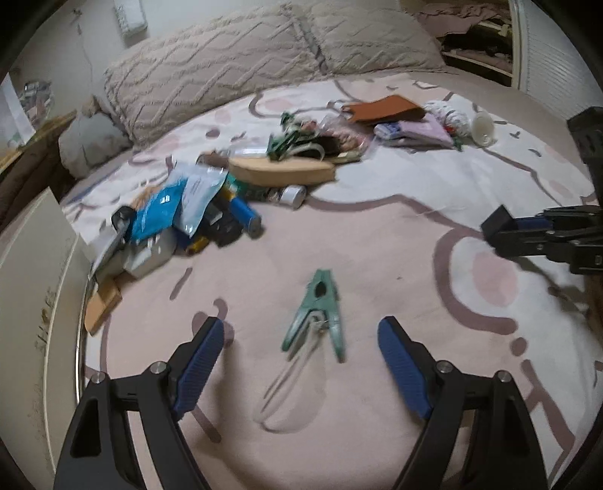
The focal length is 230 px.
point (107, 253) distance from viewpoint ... 15.6 centimetres
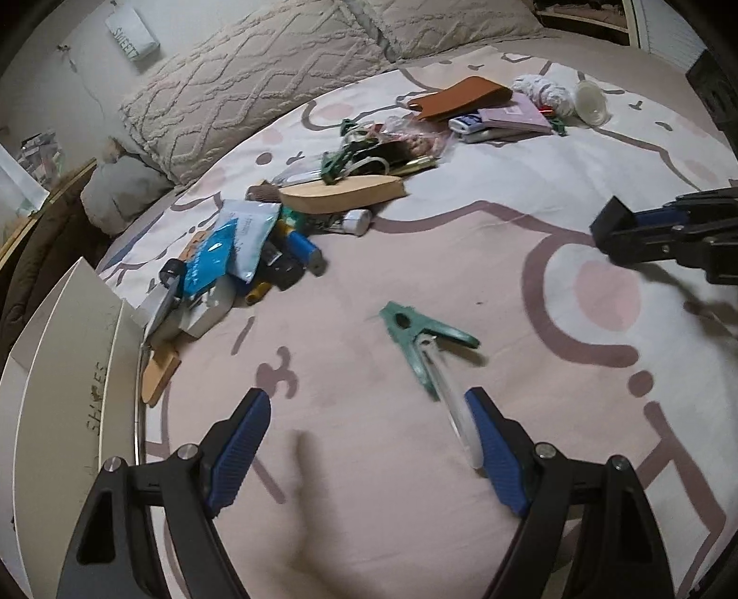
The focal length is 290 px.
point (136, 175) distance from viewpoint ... 55.7 centimetres
